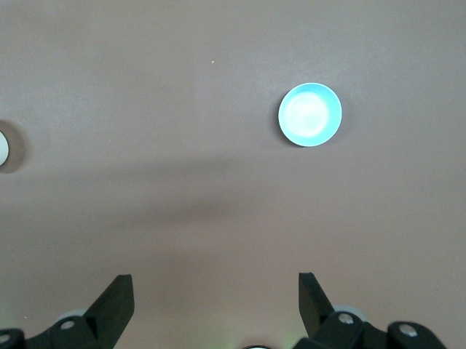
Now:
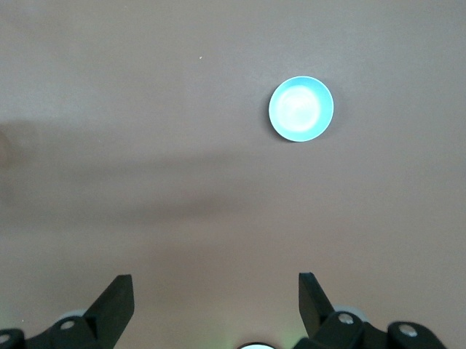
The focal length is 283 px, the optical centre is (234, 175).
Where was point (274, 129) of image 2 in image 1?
[283, 133]
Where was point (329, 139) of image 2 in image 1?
[336, 145]
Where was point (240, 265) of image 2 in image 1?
[244, 266]
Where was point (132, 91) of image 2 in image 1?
[144, 93]
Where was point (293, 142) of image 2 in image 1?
[302, 146]
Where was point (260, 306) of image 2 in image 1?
[263, 308]
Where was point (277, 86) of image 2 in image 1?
[286, 92]
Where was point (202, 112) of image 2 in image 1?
[212, 115]
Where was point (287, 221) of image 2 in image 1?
[293, 224]
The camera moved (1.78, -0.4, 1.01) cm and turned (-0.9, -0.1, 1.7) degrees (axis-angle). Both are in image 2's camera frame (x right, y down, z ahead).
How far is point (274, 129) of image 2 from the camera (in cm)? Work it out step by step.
Match in image 1: (283, 133)
Lens distortion: small
Corrected for the turn = (283, 133) rotated by (0.9, 0.1, -1.7) degrees = (282, 127)
Shift in x = 282 − 274 = 8 px, too small to triangulate
Depth by eye ≈ 55.3 cm
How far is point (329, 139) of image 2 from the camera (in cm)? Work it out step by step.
Match in image 1: (336, 145)
Lens distortion: small
Corrected for the turn = (336, 145) rotated by (0.9, 0.1, -1.7) degrees = (336, 137)
Shift in x = 336 − 329 = 7 px, too small to triangulate
Depth by eye ≈ 57.5 cm
